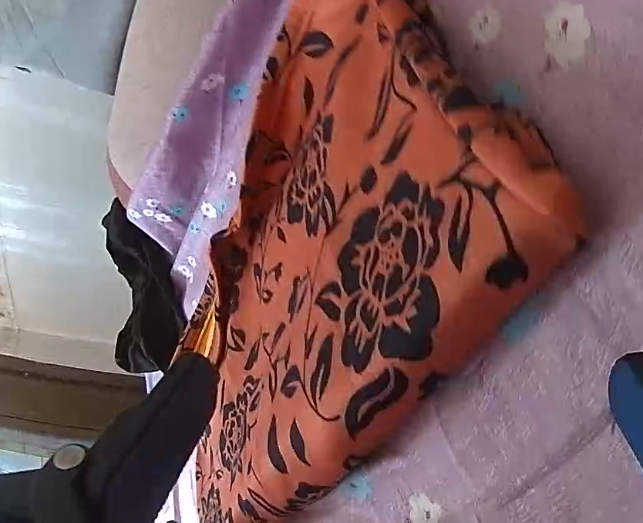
How much distance separates the camera from the spot at pixel 242,272? Answer in centimeters. Reply in plain English.
It's roughly 36.9 centimetres from the lens.
How much distance separates the camera from the spot at pixel 206,200? Answer in centimeters. Reply in plain English.
It's roughly 60.5 centimetres from the lens.
How much distance separates the camera from the spot at pixel 572,190? Answer in centimeters. Reply in plain English.
It's roughly 11.6 centimetres from the lens.
How much distance separates the camera from the spot at pixel 115,287? Answer in centimeters. Reply in plain English.
It's roughly 148.6 centimetres from the lens.
How much distance separates the camera from the spot at pixel 164,217? Answer in centimeters. Reply in plain English.
It's roughly 66.7 centimetres from the lens.
How much distance separates the camera from the spot at pixel 604,230? Answer in centimeters. Reply in plain English.
It's roughly 11.6 centimetres from the lens.
For this image, determine the depth of the spot at pixel 608,453. Answer in centimeters. Reply in plain English.
About 10.3 centimetres.
So how far is the spot at pixel 604,230 from the spot at pixel 164,217? Answer in centimeters. Reply in plain English.
Looks like 63.4 centimetres.
